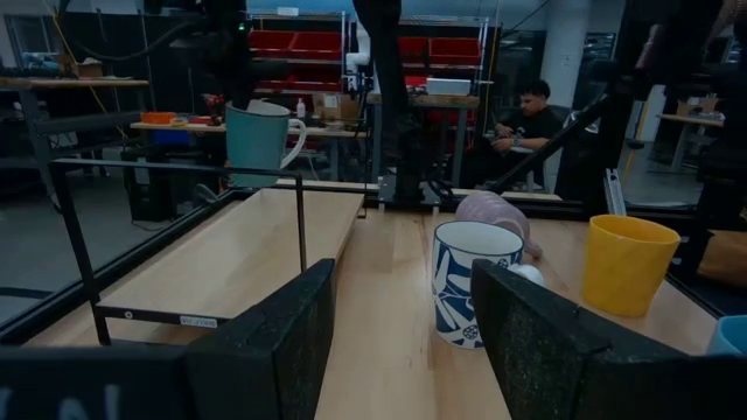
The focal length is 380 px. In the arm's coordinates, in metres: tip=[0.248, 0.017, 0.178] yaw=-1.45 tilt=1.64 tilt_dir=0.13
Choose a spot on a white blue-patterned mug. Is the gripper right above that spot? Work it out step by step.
White blue-patterned mug: at (468, 240)
Spot straight below the gripper: below the image
Gap right in the image: about 0.079 m
Gap up in the image: about 0.239 m
Image right, in the arm's axes = (cos(yaw), sin(yaw)) = (cos(-1.45), sin(-1.45)) = (0.121, -0.993)
Image up, in the arm's axes = (-sin(yaw), cos(yaw)) = (0.993, 0.121)
Move = gap right * image right + gap up * image up = 0.079 * (0.121, -0.993) + 0.239 * (0.993, 0.121) = (0.247, -0.050) m
New position = tip + move = (0.248, 0.017) + (0.247, -0.050) = (0.495, -0.033) m
Length of the move = sqrt(0.247^2 + (-0.050)^2) = 0.252 m
Lined up (within 0.02 m)? 0.252 >= 0.02, so no
